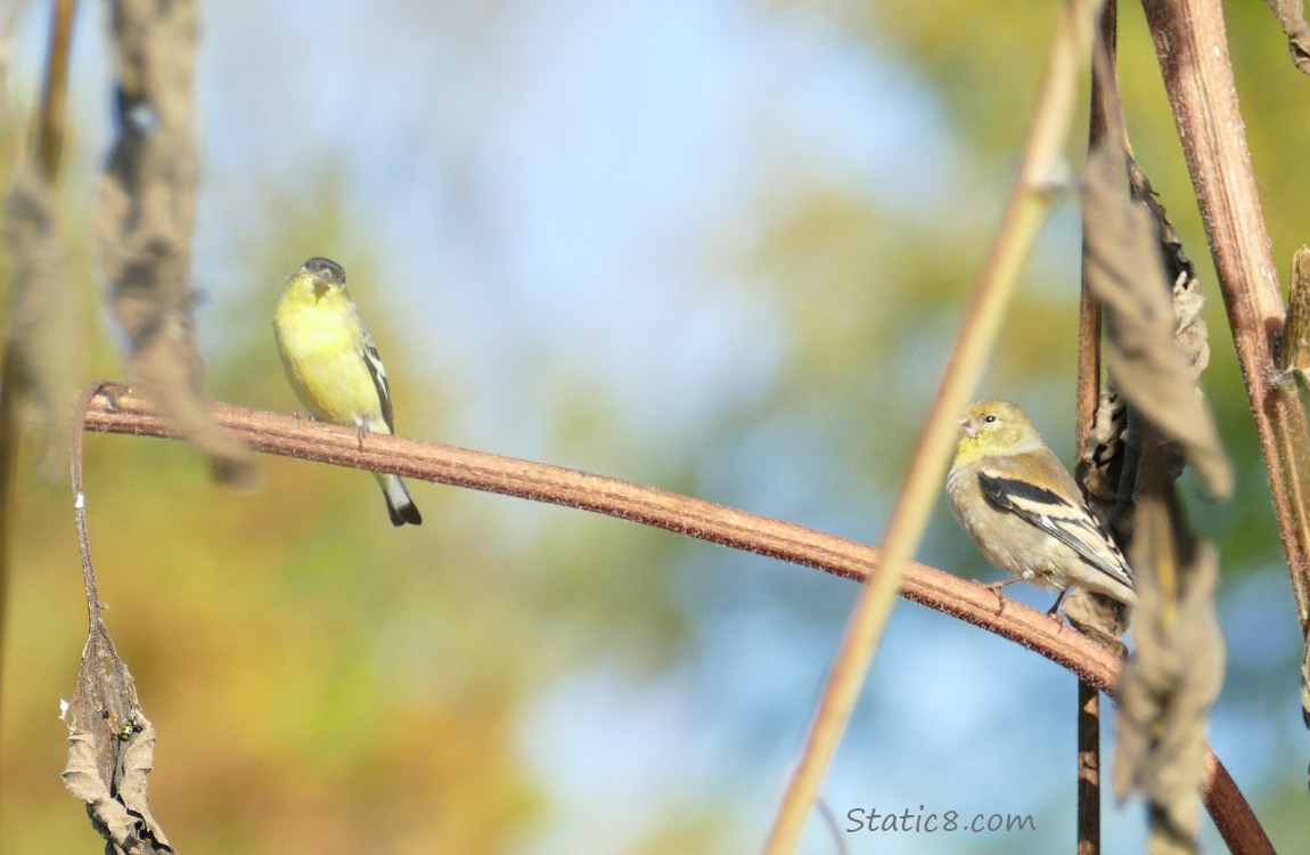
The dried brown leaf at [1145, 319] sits 59 centimeters from the camera.
